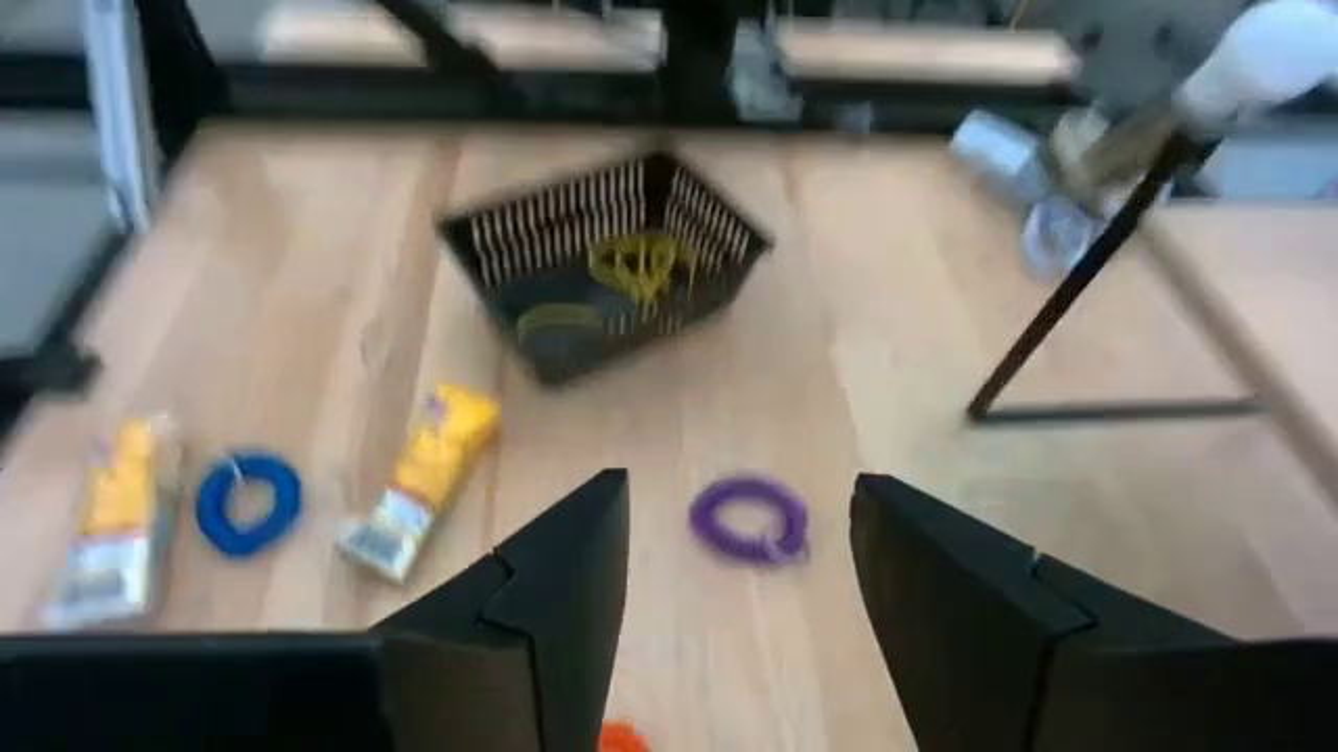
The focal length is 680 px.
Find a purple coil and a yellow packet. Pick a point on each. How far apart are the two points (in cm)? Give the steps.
Purple coil: at (741, 489), depth: about 32.9 cm
Yellow packet: at (452, 429), depth: about 31.3 cm
Offset across the image: about 13.8 cm
Depth offset = 32.9 - 31.3 = 1.6 cm
Distance = sqrt(offset across the image^2 + depth offset^2) = sqrt(13.8^2 + 1.6^2) = 13.9 cm
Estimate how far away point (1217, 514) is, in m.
0.34
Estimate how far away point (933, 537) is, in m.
0.08
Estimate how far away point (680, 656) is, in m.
0.28
